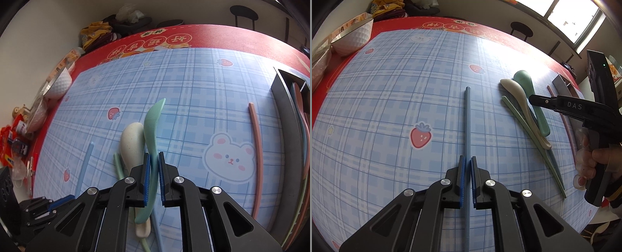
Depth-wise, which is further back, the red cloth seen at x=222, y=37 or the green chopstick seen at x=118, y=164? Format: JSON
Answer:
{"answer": "red cloth"}
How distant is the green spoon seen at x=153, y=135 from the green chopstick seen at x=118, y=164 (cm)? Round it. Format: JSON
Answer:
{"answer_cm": 7}
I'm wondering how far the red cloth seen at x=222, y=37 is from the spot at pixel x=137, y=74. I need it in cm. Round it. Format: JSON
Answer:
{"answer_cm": 26}
